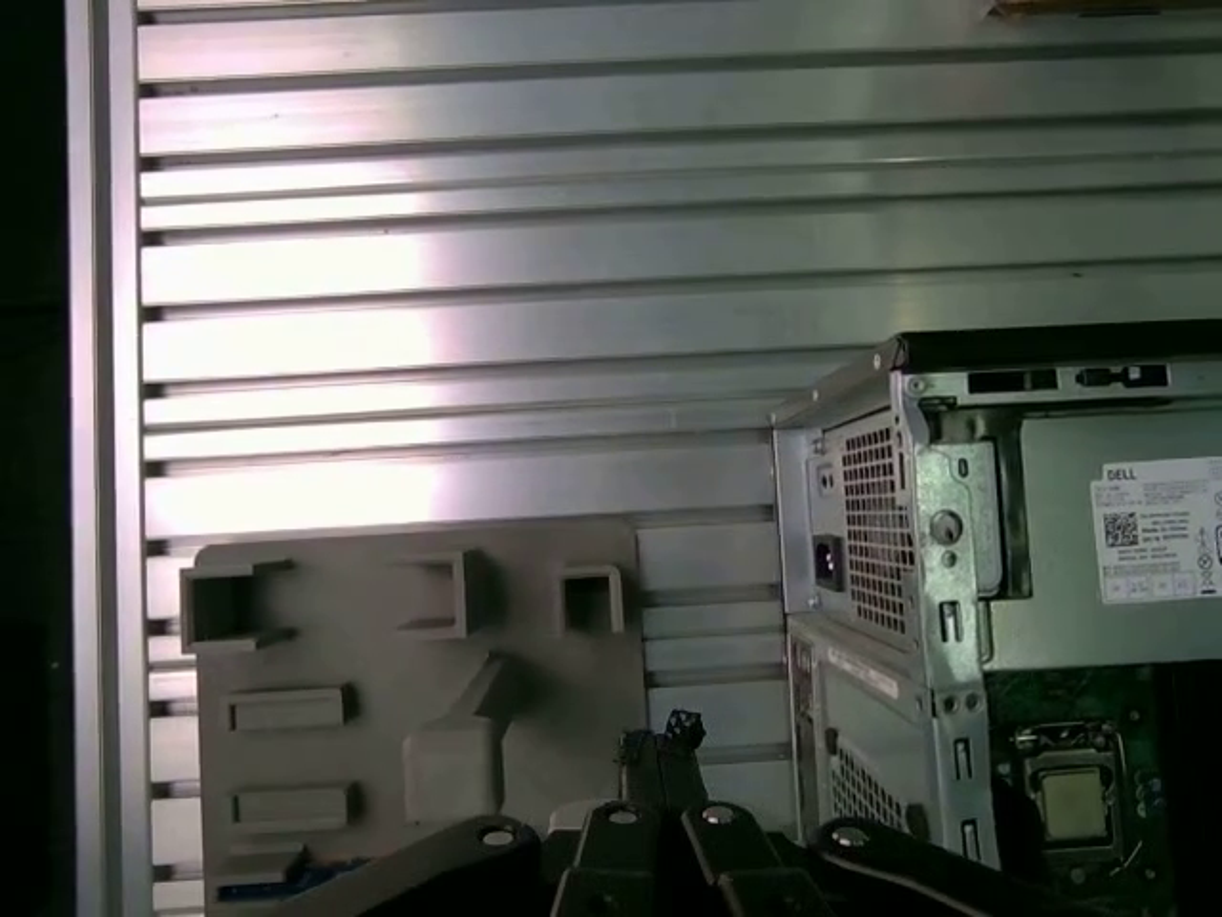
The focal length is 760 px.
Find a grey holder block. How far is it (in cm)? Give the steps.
Pixel: (308, 707)
Edges: (225, 713), (351, 706)
Size in the image = √((351 − 225)² + (713 − 706)²) = 126 px
True size ≈ 5.9 cm
Distance from the camera = focal length × true size / size in the image = 760 × 5.9 / 126 = 35.6 cm
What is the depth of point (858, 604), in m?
0.31
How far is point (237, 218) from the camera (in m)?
0.39
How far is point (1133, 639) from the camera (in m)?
0.23
